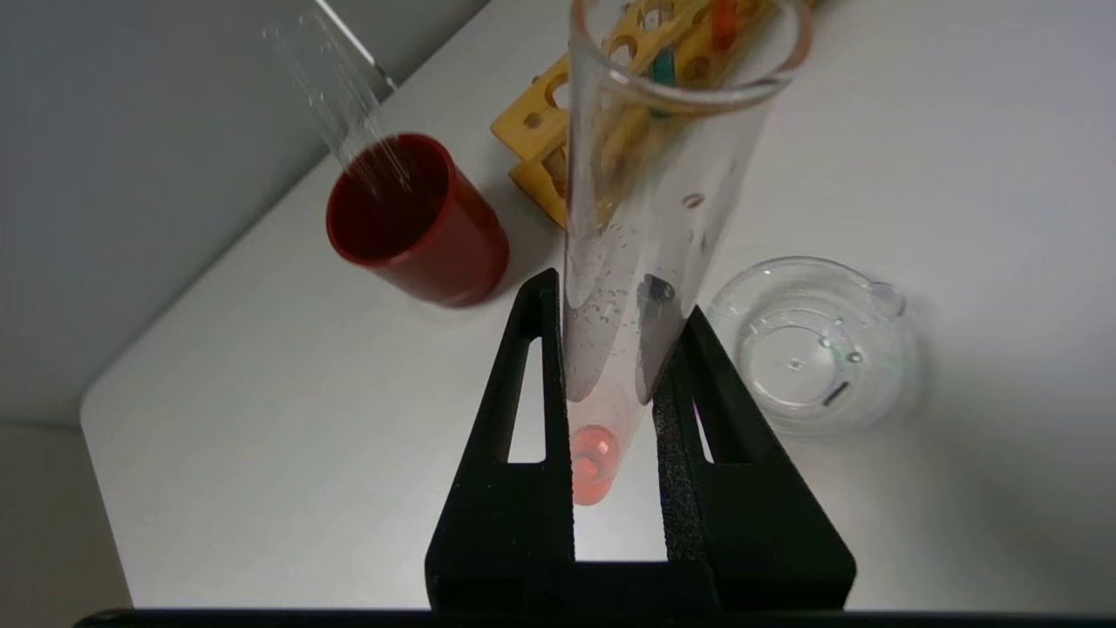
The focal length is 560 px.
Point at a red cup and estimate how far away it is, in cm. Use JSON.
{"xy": [389, 234], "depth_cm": 34.9}
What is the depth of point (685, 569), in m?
0.06
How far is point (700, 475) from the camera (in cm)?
7.9
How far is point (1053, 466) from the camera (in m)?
0.25
